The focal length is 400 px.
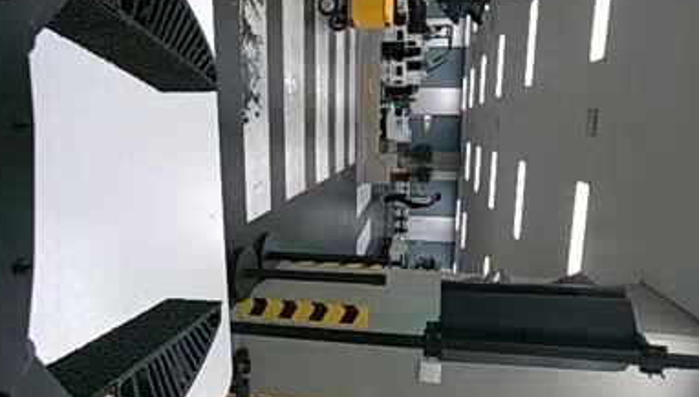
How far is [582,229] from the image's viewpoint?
3787 mm

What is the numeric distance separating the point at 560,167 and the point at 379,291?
3.085 metres

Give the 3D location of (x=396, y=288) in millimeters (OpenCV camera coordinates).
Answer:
(315, 602, 2666)

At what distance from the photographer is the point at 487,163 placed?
9101mm

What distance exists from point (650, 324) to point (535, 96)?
4200 mm

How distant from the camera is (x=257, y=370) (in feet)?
8.315

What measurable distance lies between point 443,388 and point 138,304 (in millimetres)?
2277

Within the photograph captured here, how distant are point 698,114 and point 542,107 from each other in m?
3.134

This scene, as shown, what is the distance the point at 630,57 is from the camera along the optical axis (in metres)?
3.018

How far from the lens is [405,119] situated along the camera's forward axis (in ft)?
30.190

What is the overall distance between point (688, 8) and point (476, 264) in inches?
321.84

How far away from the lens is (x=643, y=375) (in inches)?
84.01

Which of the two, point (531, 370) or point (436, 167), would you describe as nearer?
point (531, 370)

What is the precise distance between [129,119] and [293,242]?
3.116 metres

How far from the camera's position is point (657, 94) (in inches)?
104.44

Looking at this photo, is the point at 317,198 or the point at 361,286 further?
the point at 317,198

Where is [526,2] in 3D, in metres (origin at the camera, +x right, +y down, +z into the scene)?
(2.856, -3.172, 6.233)

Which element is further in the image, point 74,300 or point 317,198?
point 317,198

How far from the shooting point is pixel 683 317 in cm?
221.9

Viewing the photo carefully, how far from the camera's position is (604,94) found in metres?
3.440

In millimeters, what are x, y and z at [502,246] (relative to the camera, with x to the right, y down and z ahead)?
(2770, 862, 7088)

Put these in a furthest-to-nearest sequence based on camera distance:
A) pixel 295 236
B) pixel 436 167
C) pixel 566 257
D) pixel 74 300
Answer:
pixel 436 167, pixel 566 257, pixel 295 236, pixel 74 300

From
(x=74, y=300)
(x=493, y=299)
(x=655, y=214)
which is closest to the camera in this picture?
(x=74, y=300)
